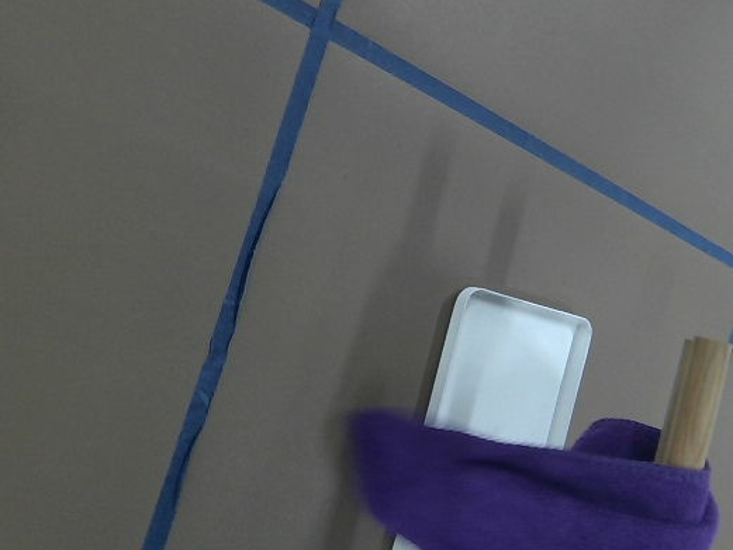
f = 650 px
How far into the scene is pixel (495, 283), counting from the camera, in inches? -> 15.0 inches, roughly.
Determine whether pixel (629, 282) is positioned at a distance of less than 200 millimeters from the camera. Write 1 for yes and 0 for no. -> 0
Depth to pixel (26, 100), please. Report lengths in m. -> Close to 0.252 meters.
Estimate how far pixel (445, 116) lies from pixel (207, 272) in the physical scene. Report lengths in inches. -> The distance is about 6.0 inches.
